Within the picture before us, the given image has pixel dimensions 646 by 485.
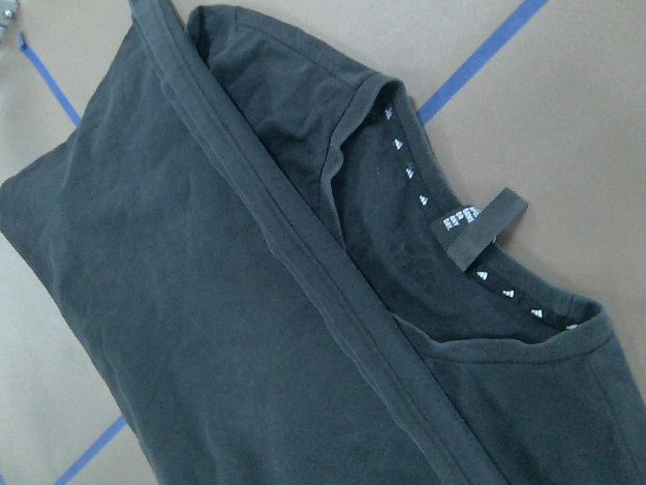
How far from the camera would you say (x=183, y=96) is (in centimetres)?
37.9

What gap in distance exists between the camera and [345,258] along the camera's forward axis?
32.7 centimetres

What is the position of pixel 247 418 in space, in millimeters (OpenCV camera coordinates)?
(-59, 137, 375)

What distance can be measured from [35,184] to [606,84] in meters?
0.487

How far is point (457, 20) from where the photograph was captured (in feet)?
0.950

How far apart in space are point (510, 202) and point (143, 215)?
301 millimetres

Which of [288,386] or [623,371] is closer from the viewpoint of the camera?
[623,371]

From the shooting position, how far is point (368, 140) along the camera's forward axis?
31.6 cm

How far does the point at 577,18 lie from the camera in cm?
26.1

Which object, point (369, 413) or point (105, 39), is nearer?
point (369, 413)

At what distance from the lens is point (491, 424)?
0.292 meters

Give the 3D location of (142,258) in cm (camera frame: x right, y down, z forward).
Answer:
(-15.9, 1.4, 42.2)

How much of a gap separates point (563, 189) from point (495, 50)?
0.091m

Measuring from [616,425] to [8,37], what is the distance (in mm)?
609

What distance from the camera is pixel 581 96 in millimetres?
264

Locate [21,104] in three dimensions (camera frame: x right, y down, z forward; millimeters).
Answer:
(-306, -140, 484)

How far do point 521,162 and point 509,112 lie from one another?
3.1cm

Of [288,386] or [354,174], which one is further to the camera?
[288,386]

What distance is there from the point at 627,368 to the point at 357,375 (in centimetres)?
15.9

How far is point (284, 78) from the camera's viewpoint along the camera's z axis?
0.335 m

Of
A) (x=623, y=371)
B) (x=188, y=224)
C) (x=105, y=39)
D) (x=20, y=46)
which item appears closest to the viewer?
(x=623, y=371)

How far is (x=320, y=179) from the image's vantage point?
331 mm

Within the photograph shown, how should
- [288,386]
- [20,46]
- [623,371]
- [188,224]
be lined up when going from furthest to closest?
1. [20,46]
2. [188,224]
3. [288,386]
4. [623,371]
